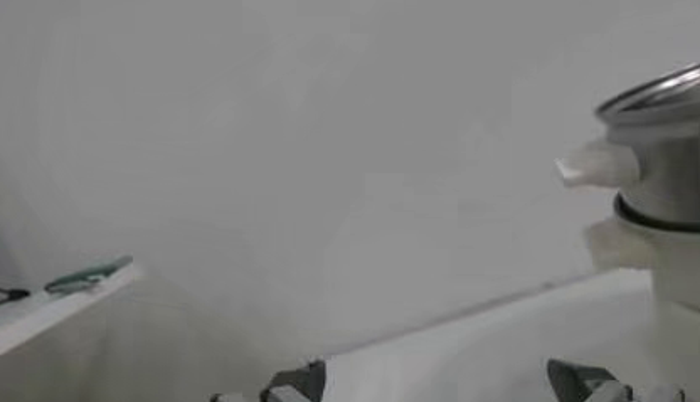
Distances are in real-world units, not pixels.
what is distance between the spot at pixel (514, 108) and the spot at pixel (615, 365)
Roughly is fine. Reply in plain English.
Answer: The 3D distance between the spot at pixel (514, 108) and the spot at pixel (615, 365) comes to 32 cm.
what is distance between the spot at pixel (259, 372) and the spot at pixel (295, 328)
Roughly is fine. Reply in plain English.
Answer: The 3D distance between the spot at pixel (259, 372) and the spot at pixel (295, 328) comes to 9 cm.
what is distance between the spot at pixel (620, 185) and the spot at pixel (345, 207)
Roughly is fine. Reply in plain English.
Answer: The 3D distance between the spot at pixel (620, 185) and the spot at pixel (345, 207) comes to 42 cm.
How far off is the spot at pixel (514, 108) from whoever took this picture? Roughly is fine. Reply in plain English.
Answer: In camera coordinates, the spot at pixel (514, 108) has a depth of 65 cm.
